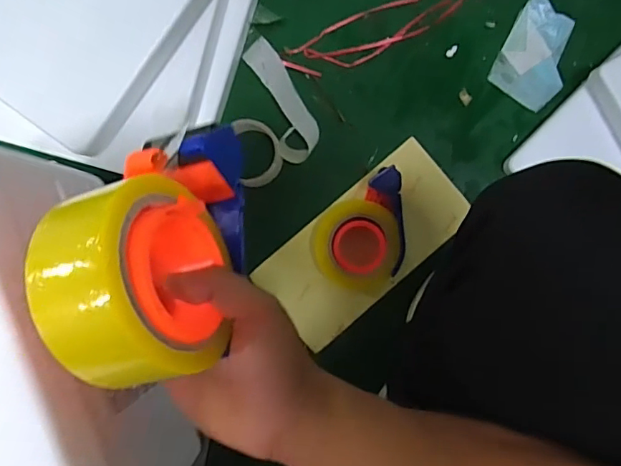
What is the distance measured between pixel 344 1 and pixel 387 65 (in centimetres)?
11.1

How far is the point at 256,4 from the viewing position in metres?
0.718

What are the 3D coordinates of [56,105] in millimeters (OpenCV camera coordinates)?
(-339, -172, 723)

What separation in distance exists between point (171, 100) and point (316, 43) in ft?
0.717

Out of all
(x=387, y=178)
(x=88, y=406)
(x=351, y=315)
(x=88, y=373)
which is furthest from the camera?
(x=351, y=315)

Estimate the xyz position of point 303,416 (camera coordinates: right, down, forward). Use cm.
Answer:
(-0.3, 10.4, 28.6)

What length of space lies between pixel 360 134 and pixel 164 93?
0.268m

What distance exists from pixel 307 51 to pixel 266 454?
58.0 cm

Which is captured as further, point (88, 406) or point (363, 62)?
point (363, 62)

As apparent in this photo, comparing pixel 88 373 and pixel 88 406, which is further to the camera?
pixel 88 406

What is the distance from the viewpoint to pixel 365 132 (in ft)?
2.366

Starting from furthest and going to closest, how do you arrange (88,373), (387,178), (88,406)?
(387,178), (88,406), (88,373)

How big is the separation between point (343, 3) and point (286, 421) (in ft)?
2.028

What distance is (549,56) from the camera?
70.3cm

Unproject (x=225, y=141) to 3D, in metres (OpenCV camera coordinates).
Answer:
(-0.052, -0.058, 0.324)

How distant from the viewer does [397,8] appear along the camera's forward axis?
2.341 ft

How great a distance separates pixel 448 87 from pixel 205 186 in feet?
1.648

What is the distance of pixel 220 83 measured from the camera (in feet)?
2.335

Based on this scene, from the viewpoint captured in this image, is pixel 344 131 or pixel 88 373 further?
pixel 344 131

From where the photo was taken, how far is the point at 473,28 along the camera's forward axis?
0.711 m

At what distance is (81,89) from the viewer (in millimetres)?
741

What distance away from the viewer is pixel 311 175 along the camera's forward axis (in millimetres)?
739

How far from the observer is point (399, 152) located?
71.7 cm
